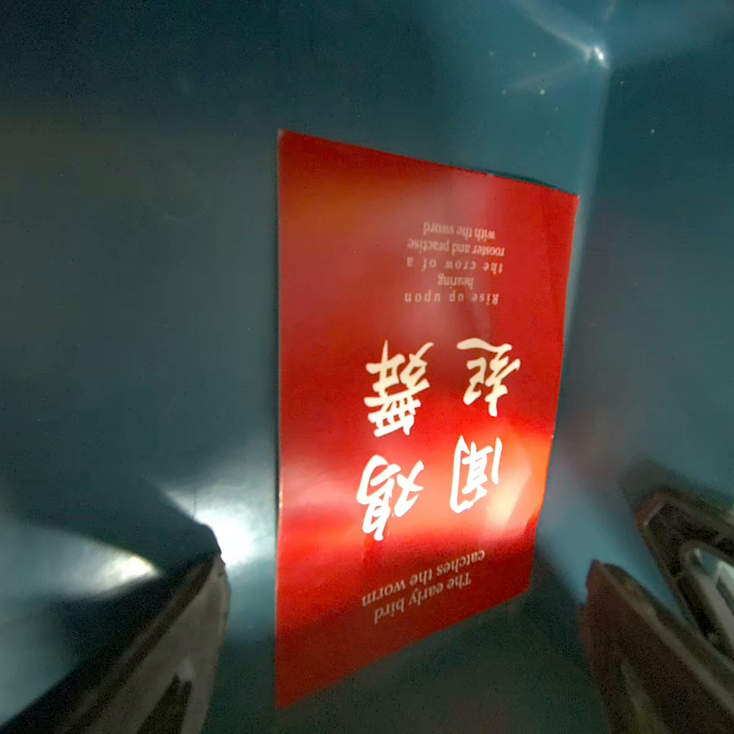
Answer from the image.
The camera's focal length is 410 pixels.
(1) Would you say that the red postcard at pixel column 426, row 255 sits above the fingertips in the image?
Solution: yes
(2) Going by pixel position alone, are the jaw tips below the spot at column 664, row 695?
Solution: no
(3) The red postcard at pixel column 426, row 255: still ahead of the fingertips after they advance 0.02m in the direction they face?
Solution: yes
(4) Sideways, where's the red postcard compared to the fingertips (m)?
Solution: right by 0.005m
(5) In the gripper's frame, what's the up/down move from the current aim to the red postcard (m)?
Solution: up by 0.063m
